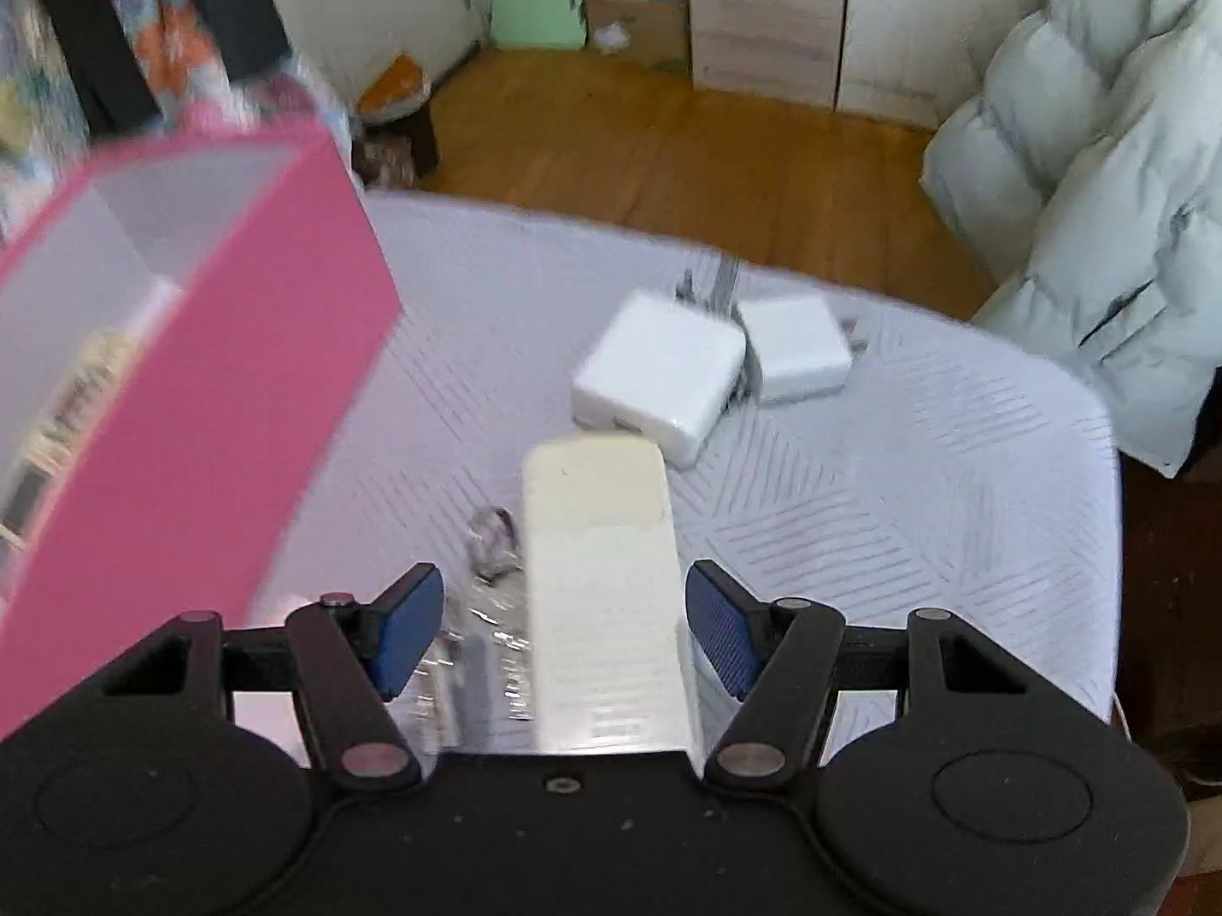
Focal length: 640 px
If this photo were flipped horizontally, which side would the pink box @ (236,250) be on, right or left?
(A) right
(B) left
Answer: (A) right
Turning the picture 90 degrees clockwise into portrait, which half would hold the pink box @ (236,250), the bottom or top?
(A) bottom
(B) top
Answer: (B) top
